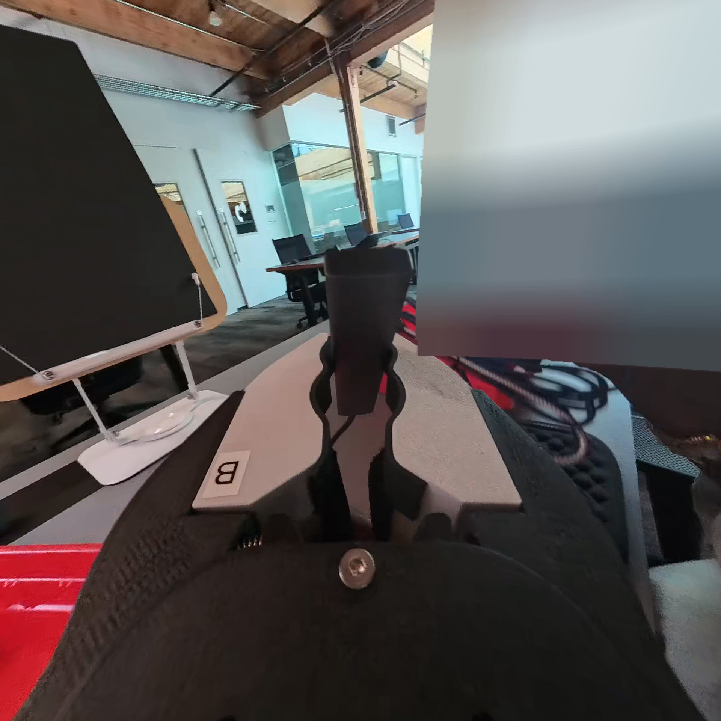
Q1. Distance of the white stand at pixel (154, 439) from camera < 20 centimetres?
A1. No.

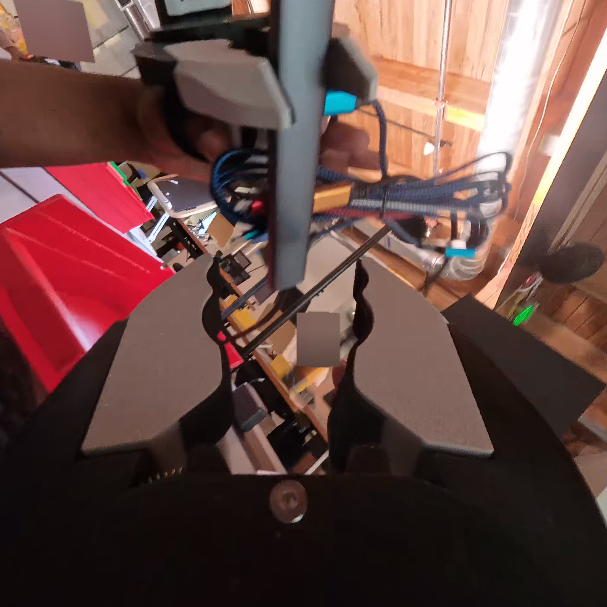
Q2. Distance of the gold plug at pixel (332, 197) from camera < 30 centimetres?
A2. Yes.

